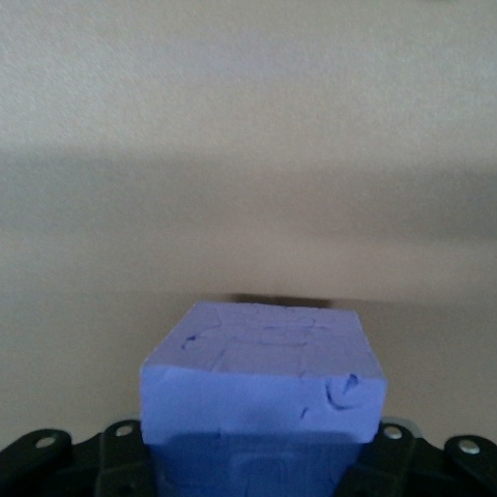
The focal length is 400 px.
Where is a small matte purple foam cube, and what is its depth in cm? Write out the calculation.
Location: (264, 396)
Edges: (142, 399), (383, 399)
Size in the image = 383 - 142 = 241 px
Actual size ≈ 6.1 cm
Distance from the camera = focal length × actual size / size in the image = 400 × 6.1 / 241 = 10.1 cm
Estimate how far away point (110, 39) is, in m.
0.142
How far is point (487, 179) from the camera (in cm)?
15.9
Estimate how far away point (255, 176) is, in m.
0.156
